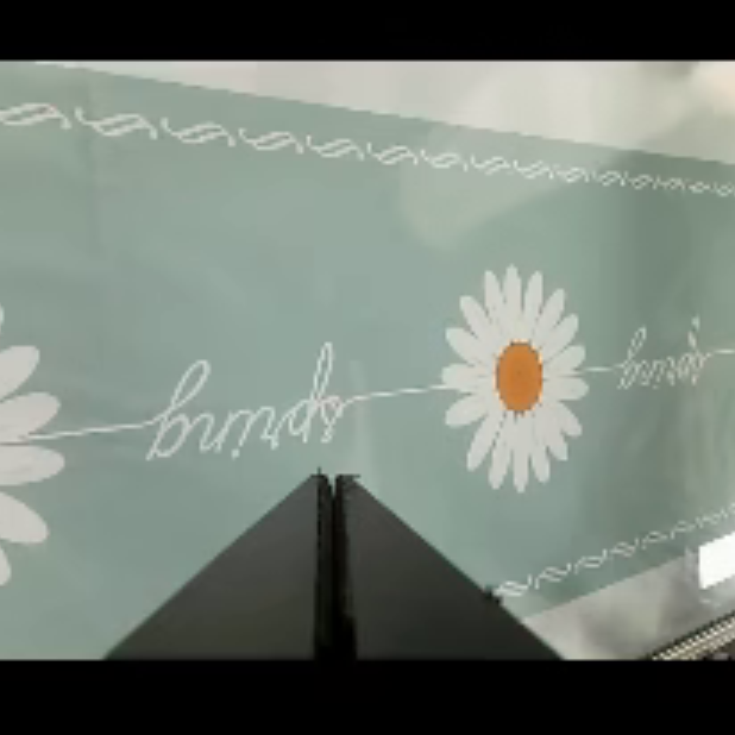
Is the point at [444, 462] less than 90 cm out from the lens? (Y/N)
Y

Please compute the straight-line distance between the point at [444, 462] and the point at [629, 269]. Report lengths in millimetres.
197 mm

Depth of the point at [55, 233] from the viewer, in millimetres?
308 mm

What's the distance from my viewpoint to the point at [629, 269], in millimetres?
539 mm

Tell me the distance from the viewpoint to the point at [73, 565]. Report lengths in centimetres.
30.9 cm

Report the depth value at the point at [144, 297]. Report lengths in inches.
13.0 in

